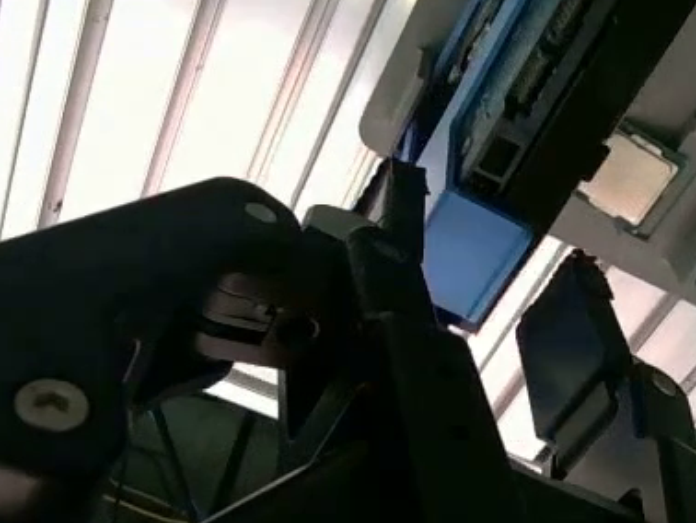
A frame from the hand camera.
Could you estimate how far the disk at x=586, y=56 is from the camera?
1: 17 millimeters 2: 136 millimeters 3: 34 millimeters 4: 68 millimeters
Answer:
2
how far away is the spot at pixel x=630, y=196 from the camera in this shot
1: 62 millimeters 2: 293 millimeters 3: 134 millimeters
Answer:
2
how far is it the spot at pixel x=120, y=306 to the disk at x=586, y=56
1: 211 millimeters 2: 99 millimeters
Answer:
2
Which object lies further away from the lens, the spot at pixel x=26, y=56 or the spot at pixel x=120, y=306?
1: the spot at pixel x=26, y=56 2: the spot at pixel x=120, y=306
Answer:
1
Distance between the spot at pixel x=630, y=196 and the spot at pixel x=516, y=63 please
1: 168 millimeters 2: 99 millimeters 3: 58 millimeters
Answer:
1
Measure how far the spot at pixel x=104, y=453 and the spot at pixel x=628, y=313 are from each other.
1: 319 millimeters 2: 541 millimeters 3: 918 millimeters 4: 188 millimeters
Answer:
1
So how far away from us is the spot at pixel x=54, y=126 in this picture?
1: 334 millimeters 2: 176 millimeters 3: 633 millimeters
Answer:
1
